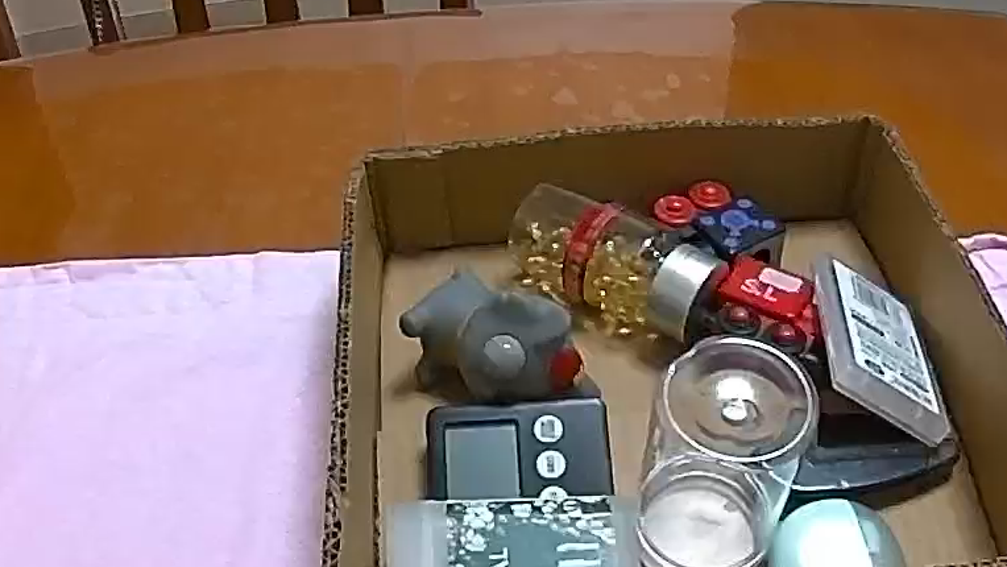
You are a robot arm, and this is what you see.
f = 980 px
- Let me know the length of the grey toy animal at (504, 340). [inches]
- 2.9 in
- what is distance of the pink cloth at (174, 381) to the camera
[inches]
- 17.3 in
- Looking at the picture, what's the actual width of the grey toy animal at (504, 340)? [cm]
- 4.3 cm
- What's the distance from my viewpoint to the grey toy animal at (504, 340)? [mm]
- 360 mm
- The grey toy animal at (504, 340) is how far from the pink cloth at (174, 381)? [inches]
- 6.6 in
